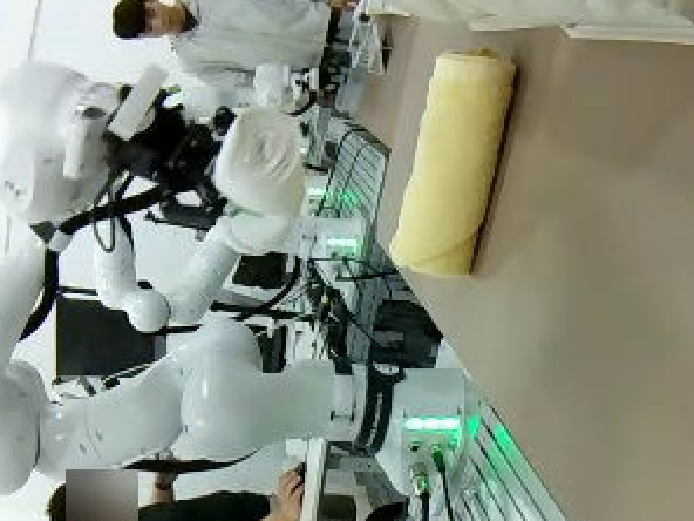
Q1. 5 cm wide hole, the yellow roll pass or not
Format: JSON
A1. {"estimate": false}

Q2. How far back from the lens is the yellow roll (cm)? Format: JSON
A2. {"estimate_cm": 76}

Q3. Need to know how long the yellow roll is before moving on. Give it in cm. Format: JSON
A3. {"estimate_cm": 21}

